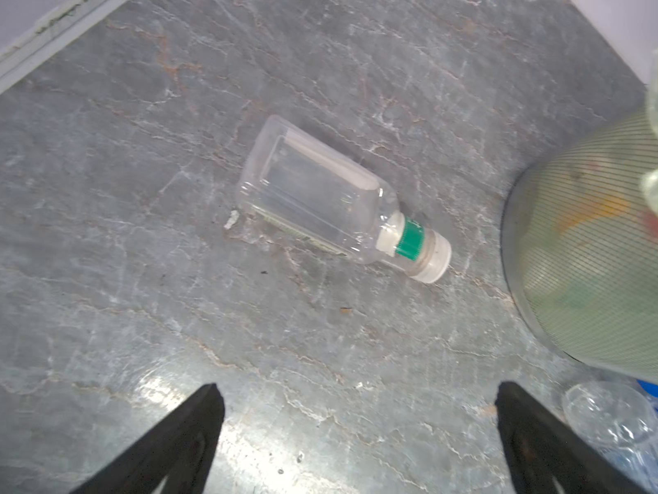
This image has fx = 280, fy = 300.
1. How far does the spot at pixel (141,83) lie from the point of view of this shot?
22.8 centimetres.
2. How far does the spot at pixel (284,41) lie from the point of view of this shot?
25.3 centimetres.
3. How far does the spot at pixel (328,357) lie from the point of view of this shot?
22.6 centimetres.
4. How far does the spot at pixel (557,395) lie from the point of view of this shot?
25.9 centimetres.
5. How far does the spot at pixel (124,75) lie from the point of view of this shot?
22.6 centimetres.
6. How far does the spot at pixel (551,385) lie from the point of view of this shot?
25.9 centimetres.
